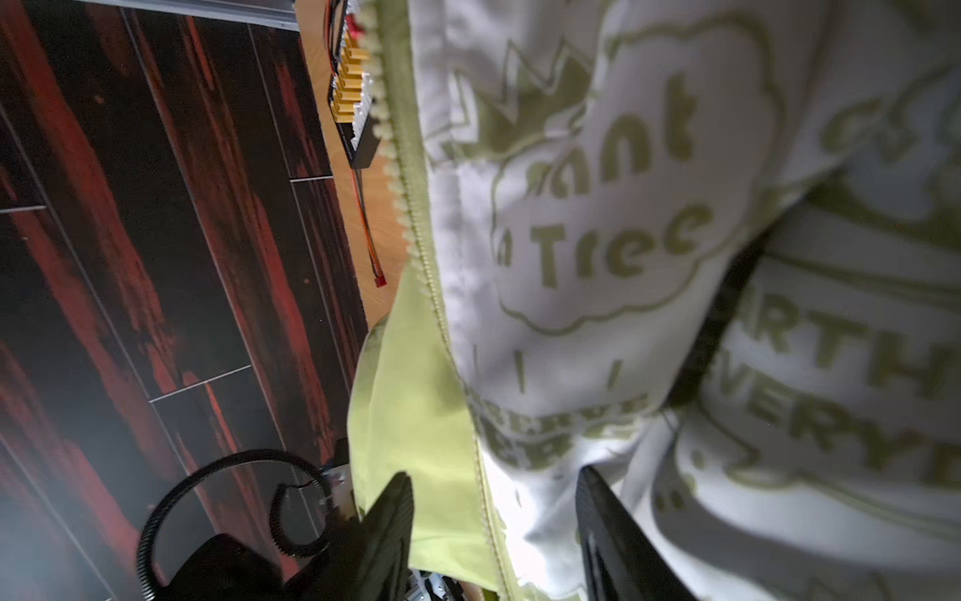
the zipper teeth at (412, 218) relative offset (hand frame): 18 millimeters to the left, then 66 millimeters up, then 23 millimeters forward.
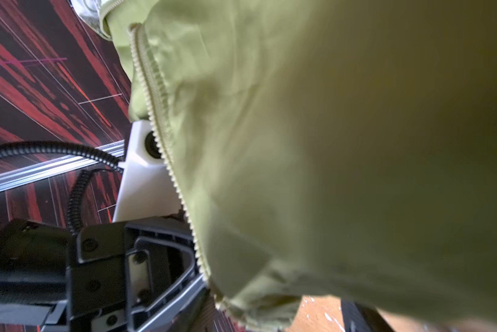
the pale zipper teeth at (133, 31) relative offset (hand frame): 61 millimeters to the left, then 102 millimeters up, then 47 millimeters forward.
